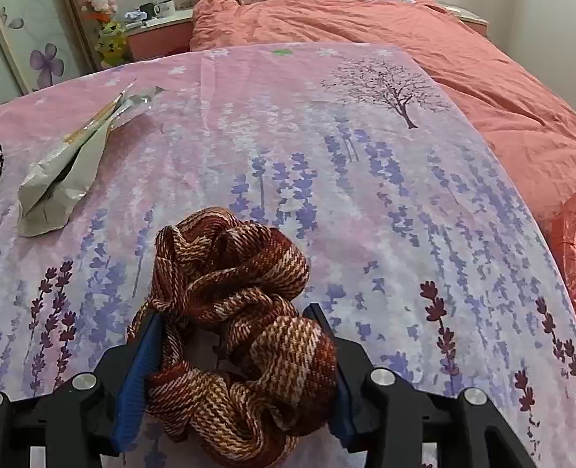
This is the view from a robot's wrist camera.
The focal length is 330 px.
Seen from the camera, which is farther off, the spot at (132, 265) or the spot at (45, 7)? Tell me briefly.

The spot at (45, 7), it's more distant.

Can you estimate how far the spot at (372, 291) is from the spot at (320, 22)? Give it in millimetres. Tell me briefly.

1429 millimeters

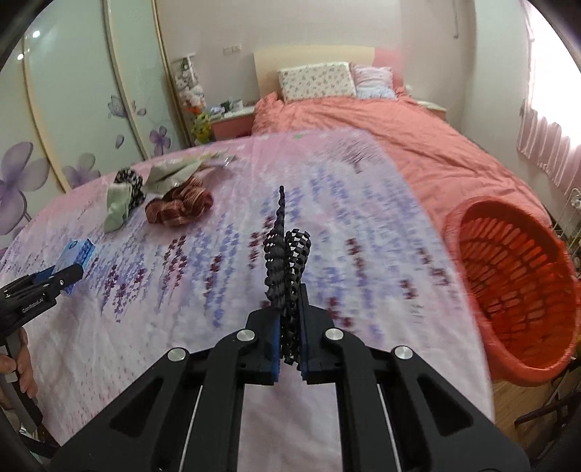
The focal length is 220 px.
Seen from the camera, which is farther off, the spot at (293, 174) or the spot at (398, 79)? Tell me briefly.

The spot at (398, 79), it's more distant.

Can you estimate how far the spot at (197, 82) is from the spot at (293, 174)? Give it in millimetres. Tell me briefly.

2155 millimeters

